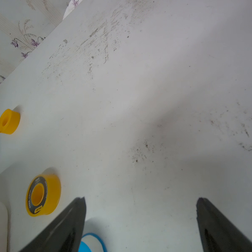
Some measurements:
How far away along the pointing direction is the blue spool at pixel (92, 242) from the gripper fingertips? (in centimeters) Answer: The blue spool at pixel (92, 242) is 2.4 centimeters ahead.
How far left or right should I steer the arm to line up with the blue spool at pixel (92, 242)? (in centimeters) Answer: Something like 5.1 centimeters to the left.
